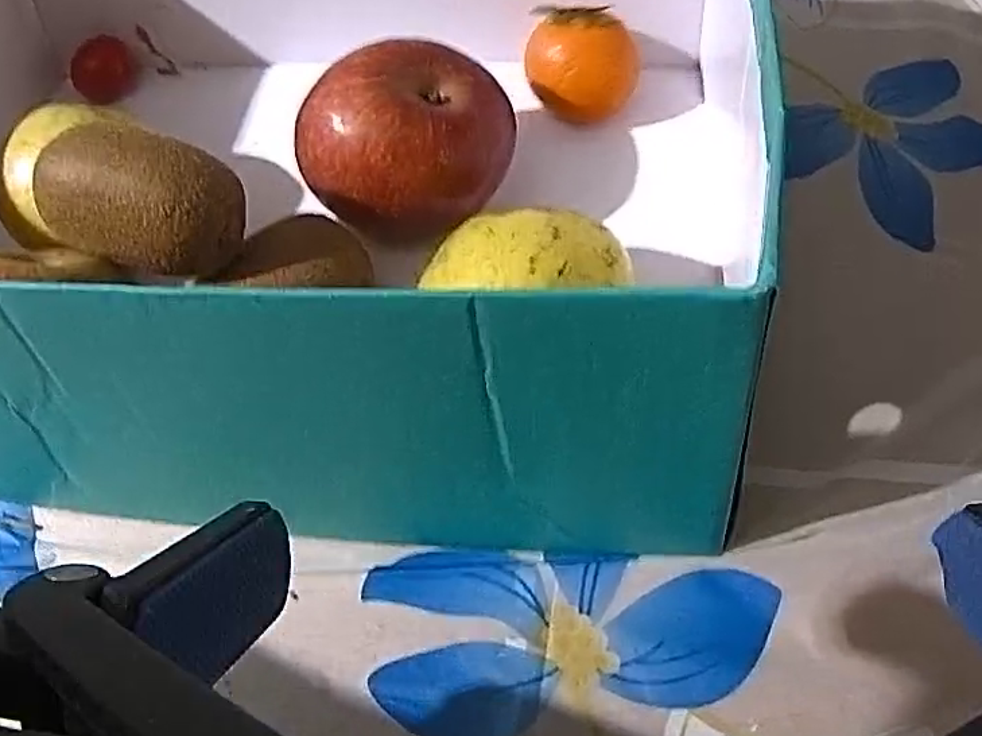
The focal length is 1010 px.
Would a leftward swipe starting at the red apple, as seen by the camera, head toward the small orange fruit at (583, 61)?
No
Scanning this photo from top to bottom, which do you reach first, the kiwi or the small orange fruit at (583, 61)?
The small orange fruit
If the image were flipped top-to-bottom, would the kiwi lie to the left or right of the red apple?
Left
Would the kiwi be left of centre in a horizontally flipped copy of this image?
No
